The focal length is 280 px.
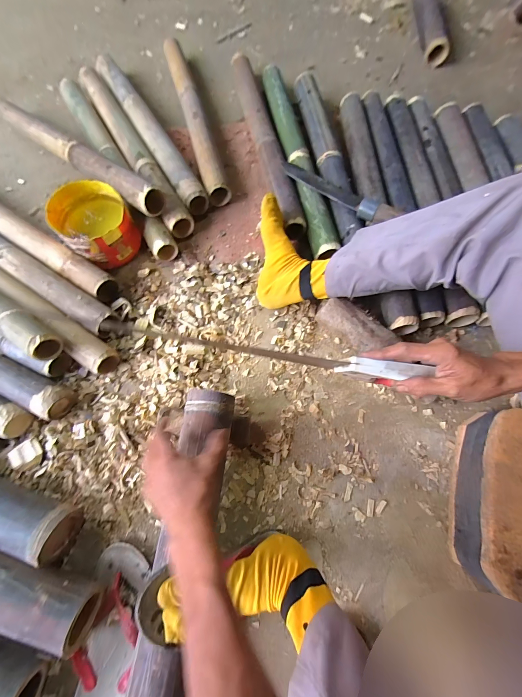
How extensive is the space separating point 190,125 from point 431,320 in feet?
2.468

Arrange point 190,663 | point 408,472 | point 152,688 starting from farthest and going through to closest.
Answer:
point 408,472
point 152,688
point 190,663

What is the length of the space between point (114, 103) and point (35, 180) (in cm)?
28.2

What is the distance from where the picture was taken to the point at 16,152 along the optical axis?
76.4 cm

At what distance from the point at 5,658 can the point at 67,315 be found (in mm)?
508

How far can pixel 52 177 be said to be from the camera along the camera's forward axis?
72.9cm

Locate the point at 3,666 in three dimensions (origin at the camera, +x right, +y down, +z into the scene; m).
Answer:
(-0.326, 0.405, 0.347)

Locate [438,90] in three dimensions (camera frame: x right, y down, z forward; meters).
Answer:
(0.495, -0.713, 0.809)

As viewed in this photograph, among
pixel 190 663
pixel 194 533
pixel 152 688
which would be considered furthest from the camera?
pixel 152 688

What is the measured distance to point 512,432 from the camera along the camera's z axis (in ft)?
1.338

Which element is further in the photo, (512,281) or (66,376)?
(66,376)

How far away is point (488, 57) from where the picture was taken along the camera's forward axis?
82.3 cm

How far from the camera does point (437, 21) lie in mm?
856

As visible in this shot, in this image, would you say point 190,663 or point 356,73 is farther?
point 356,73

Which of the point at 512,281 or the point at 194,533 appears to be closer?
the point at 194,533

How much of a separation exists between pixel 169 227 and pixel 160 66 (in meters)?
0.675

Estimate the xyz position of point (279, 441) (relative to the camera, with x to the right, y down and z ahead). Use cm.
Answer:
(3.3, 17.1, 50.5)

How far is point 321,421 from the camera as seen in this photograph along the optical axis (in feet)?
1.703

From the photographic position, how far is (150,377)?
0.540 metres

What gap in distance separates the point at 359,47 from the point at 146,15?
0.777 meters

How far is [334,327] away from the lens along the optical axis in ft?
1.771

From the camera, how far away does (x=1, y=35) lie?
97.3 centimetres

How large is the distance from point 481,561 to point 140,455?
534 millimetres
